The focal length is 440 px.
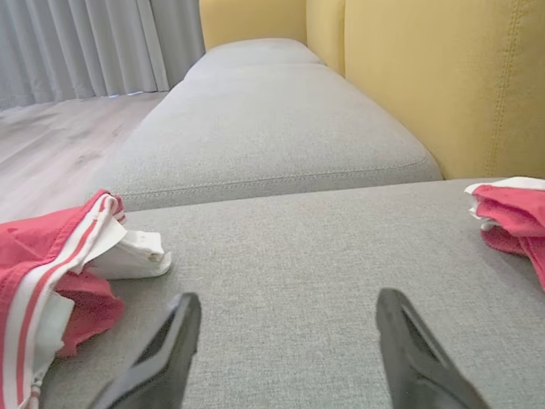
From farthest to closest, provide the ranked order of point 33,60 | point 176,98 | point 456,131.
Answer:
1. point 33,60
2. point 176,98
3. point 456,131

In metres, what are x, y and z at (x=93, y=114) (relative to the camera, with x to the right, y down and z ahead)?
(-1.165, -0.577, 2.968)

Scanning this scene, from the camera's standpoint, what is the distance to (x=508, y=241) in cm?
30.9

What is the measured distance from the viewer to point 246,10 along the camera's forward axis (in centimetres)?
263.4

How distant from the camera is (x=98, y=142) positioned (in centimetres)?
230.0

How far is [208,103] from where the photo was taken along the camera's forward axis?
0.968 meters

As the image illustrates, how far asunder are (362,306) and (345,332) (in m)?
0.027

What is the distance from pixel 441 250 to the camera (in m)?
0.319

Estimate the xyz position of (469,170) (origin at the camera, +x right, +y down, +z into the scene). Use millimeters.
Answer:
(283, -48, 632)

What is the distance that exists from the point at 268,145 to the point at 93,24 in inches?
127.85

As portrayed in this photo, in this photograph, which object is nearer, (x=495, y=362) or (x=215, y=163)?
(x=495, y=362)

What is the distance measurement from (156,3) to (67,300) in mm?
3580

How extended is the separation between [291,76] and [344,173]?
67.2 cm

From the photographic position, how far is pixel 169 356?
8.5cm

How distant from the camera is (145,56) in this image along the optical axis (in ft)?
11.487

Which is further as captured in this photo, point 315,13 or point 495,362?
point 315,13

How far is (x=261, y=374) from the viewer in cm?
21.8
